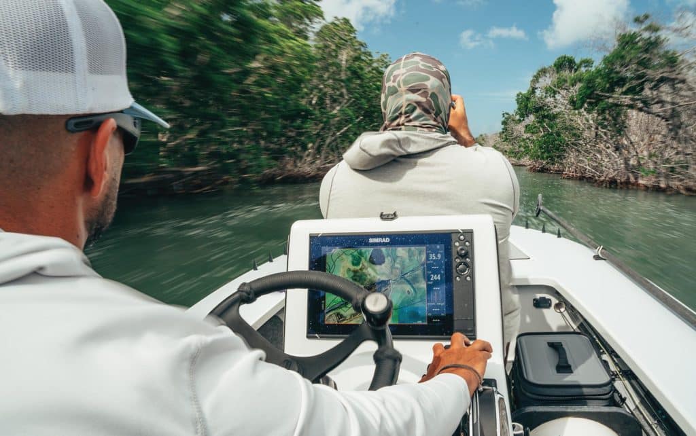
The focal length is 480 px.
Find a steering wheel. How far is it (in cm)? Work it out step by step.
Location: (341, 350)
Edge pixels: (223, 300), (399, 353)
Apparent span = √((399 − 223)² + (353 − 300)²) = 184 px
Real span ≈ 33.9 cm
Distance from the camera = focal length × real span / apparent span = 480 × 33.9 / 184 = 88.4 cm
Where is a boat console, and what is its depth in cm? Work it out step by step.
Location: (413, 284)
Edge pixels: (288, 291), (499, 301)
Apparent span = √((499 − 288)² + (301 − 291)²) = 211 px
Real span ≈ 46.1 cm
Distance from the camera = focal length × real span / apparent span = 480 × 46.1 / 211 = 104.9 cm
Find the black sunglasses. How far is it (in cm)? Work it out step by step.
Location: (120, 121)
Edge pixels: (68, 119), (140, 132)
Apparent span = √((140 − 68)² + (132 − 119)²) = 73 px
Real span ≈ 9.6 cm
Distance from the camera = focal length × real span / apparent span = 480 × 9.6 / 73 = 63.1 cm
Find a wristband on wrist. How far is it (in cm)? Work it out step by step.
Location: (463, 368)
Edge pixels: (442, 367), (482, 377)
Apparent span = √((482 − 442)² + (377 − 367)²) = 41 px
Real span ≈ 7.3 cm
Distance from the camera = focal length × real span / apparent span = 480 × 7.3 / 41 = 85.5 cm
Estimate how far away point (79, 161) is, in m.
0.57
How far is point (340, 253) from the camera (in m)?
1.07
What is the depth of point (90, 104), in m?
0.57
